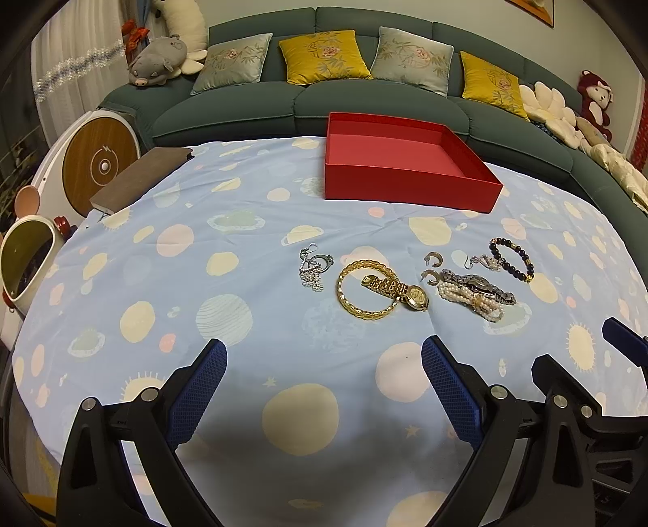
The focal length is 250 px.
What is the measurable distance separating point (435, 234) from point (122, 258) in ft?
1.258

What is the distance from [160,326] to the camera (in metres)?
0.189

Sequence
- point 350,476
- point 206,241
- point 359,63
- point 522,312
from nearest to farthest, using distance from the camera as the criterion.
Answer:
point 350,476, point 522,312, point 206,241, point 359,63

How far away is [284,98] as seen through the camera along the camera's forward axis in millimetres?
805

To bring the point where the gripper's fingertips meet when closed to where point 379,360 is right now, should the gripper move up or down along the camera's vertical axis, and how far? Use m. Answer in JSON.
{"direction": "down", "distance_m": 0.031}

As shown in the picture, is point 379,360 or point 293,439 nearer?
point 293,439

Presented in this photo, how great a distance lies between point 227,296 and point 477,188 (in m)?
0.316

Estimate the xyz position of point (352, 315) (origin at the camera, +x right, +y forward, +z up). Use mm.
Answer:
(23, 203, -35)

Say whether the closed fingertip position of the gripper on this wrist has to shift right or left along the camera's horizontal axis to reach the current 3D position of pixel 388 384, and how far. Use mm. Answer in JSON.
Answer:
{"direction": "right", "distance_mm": 46}

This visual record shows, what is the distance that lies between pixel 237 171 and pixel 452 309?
347mm

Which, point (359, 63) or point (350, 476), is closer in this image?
point (350, 476)

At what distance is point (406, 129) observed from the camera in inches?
16.65

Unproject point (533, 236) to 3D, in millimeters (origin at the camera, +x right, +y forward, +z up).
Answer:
(306, 272, 52)

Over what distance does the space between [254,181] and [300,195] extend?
3.12 inches

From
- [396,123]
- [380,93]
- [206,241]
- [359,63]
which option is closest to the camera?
[206,241]

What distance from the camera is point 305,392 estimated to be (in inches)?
6.39

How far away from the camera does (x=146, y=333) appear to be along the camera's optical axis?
0.602 feet

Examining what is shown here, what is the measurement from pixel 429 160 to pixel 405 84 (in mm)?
976

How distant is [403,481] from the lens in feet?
0.389

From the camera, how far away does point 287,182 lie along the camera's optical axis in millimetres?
330

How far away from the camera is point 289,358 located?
17.9 centimetres

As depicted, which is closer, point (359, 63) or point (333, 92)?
point (333, 92)

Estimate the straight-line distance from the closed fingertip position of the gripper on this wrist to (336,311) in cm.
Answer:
7.5

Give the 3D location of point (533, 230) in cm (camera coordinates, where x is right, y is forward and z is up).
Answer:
(31.8, 28.1, 6.4)

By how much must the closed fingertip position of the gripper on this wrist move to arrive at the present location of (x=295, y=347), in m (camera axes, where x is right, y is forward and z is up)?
(-0.023, 0.054, -0.022)

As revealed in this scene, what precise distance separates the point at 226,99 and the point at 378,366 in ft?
3.703

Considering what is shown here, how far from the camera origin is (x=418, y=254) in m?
0.245
